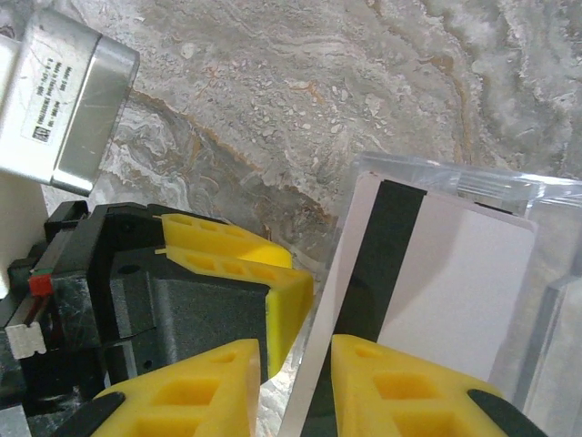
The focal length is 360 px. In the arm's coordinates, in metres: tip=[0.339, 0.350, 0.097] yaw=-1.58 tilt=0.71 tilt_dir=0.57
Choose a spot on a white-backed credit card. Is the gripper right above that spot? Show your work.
White-backed credit card: pixel (455, 282)
Going straight down, the gripper lands at: (367, 315)
Gap right in the picture ≈ 0.039 m
Gap up in the picture ≈ 0.017 m
Picture right, in the arm's axes = (cos(yaw), sin(yaw)) = (cos(-1.58), sin(-1.58)) = (-0.009, -1.000)
Picture up, in the arm's axes = (-sin(yaw), cos(yaw)) = (1.000, -0.009)
Move = gap right * picture right + gap up * picture up = 0.039 * (-0.009, -1.000) + 0.017 * (1.000, -0.009) = (0.017, -0.039) m
Target = tip + move = (0.339, 0.350) + (0.017, -0.039) = (0.356, 0.311) m
Distance to move = sqrt(0.017^2 + (-0.039)^2) = 0.043 m
Lined up (within 0.02 m)? 0.043 >= 0.02, so no
